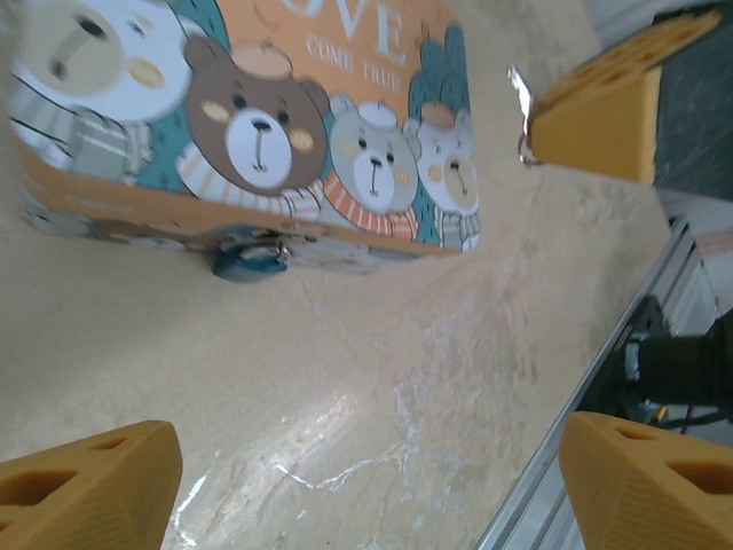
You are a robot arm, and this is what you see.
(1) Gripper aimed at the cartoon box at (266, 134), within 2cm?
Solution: No
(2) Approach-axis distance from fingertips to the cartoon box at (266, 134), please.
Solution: 8.1cm
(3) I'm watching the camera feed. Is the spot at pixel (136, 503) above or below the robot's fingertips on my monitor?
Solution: Below
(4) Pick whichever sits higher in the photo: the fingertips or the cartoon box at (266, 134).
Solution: The cartoon box at (266, 134)
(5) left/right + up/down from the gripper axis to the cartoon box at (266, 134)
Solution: 3.3cm to the left, 4.8cm up
